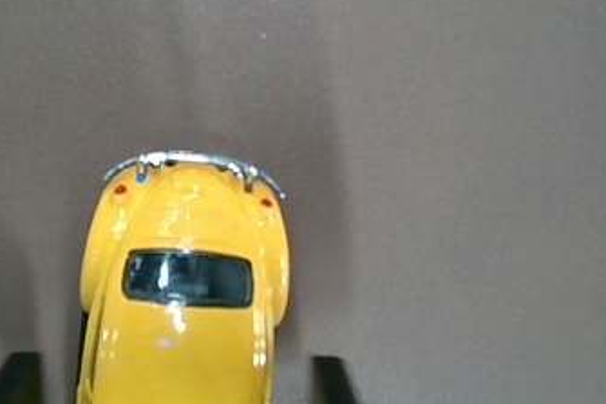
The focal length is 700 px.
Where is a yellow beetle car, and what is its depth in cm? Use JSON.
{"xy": [183, 267], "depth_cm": 14.4}
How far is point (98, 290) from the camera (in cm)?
14.7
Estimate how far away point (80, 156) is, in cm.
16.8
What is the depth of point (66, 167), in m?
0.168
